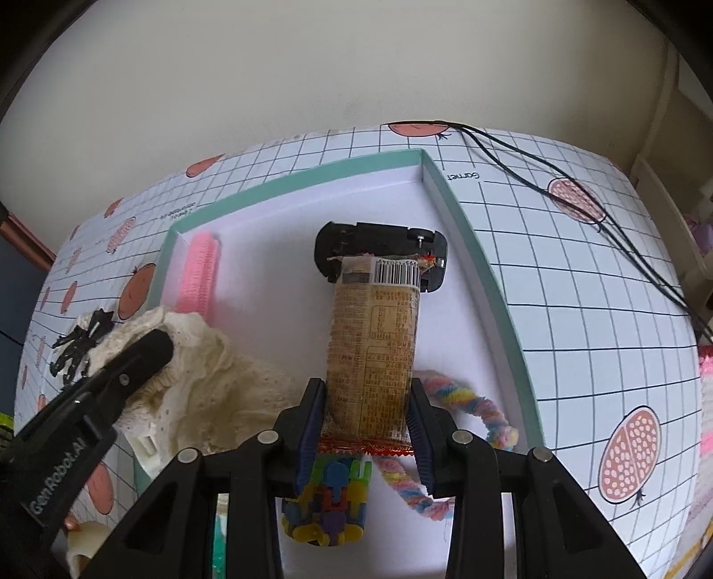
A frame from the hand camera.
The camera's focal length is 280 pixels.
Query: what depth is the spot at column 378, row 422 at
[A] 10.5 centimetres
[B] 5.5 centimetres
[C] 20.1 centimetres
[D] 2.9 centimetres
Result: A
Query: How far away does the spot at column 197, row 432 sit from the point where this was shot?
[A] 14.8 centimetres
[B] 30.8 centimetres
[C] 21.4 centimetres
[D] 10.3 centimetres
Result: D
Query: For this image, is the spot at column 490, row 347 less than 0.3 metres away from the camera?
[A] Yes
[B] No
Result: A
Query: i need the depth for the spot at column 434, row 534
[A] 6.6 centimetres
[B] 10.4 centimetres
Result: B
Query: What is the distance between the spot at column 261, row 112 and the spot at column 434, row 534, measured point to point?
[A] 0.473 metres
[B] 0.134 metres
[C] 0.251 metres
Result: A
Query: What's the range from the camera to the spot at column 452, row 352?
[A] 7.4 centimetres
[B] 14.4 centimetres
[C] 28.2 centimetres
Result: B
